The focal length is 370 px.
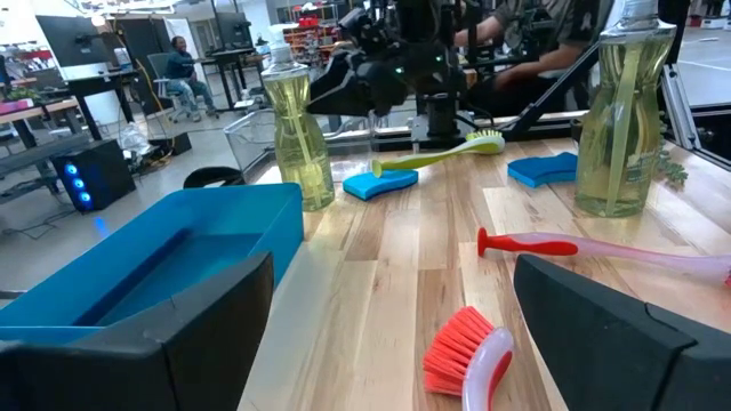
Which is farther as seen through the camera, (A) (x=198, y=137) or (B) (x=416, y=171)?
(A) (x=198, y=137)

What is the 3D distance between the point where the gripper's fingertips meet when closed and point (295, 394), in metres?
0.198

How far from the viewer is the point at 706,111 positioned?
0.688m

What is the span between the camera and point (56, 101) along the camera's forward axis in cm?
340.5

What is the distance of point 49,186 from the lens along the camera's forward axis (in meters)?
3.458

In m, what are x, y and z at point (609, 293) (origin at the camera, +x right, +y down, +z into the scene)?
(0.052, 0.018, 0.079)

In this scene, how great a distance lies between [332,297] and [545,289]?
27.6 centimetres

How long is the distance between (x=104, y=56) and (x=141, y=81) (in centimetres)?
46.5

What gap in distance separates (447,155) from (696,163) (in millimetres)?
359

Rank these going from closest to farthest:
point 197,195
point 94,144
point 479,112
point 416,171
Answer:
point 197,195 < point 416,171 < point 479,112 < point 94,144

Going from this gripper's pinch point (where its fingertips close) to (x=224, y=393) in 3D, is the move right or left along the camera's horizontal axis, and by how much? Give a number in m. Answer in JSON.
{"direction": "left", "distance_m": 0.040}

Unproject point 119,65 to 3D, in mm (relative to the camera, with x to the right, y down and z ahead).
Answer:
(-2584, -1495, 3801)

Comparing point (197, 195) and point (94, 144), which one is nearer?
point (197, 195)

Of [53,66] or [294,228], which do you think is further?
[53,66]

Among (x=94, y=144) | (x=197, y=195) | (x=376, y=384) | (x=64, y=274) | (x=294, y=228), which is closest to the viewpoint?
(x=376, y=384)

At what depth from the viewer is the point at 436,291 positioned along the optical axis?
33.8 cm

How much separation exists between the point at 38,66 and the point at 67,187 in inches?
46.77

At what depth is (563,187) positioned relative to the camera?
20.57 inches

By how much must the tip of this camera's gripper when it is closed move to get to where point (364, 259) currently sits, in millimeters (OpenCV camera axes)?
(-13, 35, 292)

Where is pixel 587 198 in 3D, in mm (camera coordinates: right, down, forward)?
(267, -14, 446)

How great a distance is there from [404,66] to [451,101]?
0.277 metres

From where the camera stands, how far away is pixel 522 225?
44.4 centimetres

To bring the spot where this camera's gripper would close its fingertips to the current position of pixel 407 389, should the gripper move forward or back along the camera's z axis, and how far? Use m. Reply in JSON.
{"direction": "forward", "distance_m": 0.142}

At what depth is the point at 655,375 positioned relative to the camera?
6.2 centimetres

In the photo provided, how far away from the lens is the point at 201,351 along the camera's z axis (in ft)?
0.222

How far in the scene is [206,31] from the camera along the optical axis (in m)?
4.332

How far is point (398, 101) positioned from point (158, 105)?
15.509 feet
